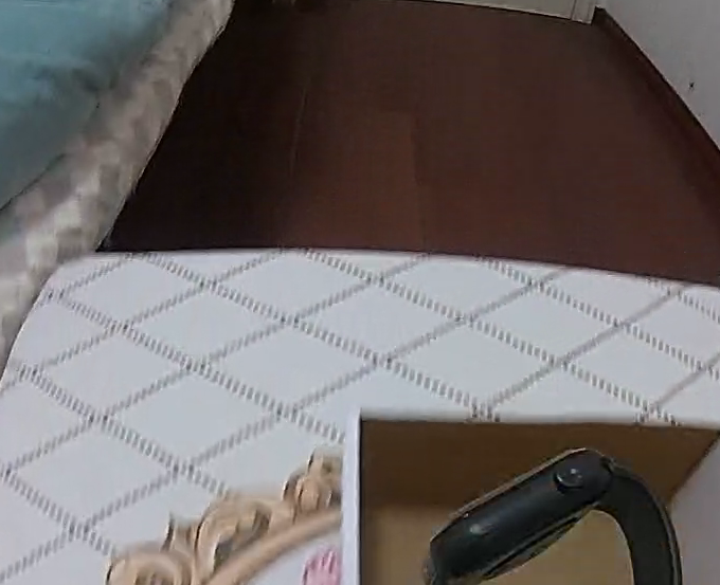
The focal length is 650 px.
Kindly provide the distance between the point at (412, 473) and the point at (662, 192).
(A) 264 cm (B) 132 cm
B

How far would I have to move to get from the point at (40, 76) to the point at (213, 443) in a straight line?
(A) 66 cm (B) 32 cm
B

Of the point at (94, 536) and the point at (212, 58), which has the smaller depth?
(A) the point at (212, 58) (B) the point at (94, 536)
B

State how much farther from the camera the point at (582, 97) is than the point at (662, 192).
(A) 11 cm (B) 6 cm (C) 18 cm (D) 30 cm
D

Who's closer to the camera, the point at (40, 76) or the point at (213, 443)?
(A) the point at (40, 76) (B) the point at (213, 443)
B

At what distance from the camera does the point at (412, 473) appear?
(A) 28 cm (B) 48 cm
A

